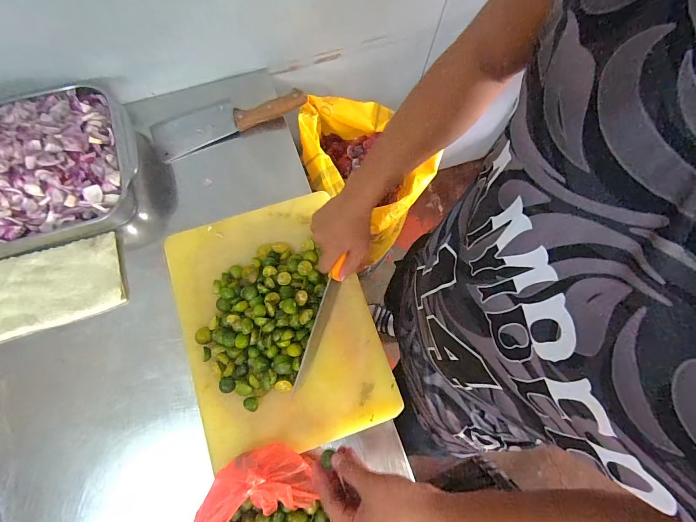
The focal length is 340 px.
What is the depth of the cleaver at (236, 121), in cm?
66.9
